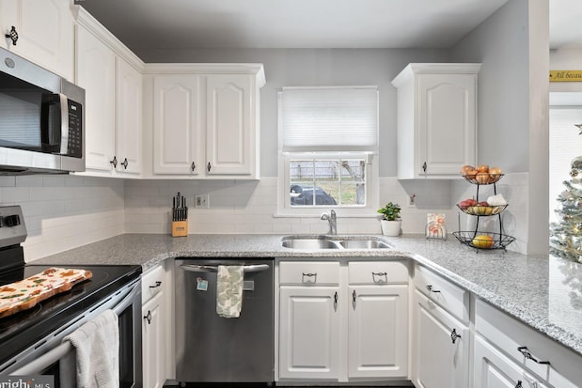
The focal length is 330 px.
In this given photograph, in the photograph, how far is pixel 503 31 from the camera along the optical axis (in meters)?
2.23

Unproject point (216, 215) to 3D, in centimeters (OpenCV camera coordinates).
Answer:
(-65, 19, 287)

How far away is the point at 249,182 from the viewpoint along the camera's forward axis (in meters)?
2.89

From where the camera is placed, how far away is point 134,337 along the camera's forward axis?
5.40ft

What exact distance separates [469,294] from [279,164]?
1819 millimetres

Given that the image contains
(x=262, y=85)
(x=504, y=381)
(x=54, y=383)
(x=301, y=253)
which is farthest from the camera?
(x=262, y=85)

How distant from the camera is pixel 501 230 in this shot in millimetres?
2185

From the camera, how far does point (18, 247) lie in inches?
64.6

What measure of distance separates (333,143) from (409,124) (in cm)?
64

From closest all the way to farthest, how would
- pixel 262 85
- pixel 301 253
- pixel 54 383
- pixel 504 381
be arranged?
pixel 54 383
pixel 504 381
pixel 301 253
pixel 262 85

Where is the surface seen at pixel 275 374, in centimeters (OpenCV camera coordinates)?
(-11, 119, 217)

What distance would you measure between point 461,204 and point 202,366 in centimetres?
200

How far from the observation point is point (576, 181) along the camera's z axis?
9.29 feet

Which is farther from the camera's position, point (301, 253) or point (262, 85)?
point (262, 85)

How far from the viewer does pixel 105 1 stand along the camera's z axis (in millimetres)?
2192

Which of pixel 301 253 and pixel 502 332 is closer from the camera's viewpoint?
pixel 502 332

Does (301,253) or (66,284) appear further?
(301,253)

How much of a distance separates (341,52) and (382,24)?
0.47 meters

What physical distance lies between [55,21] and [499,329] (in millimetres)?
2318

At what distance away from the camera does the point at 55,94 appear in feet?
4.48

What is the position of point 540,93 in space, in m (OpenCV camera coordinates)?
(1.48, -0.60, 1.97)

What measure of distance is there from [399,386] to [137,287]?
71.3 inches

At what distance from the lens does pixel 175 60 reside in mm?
2920
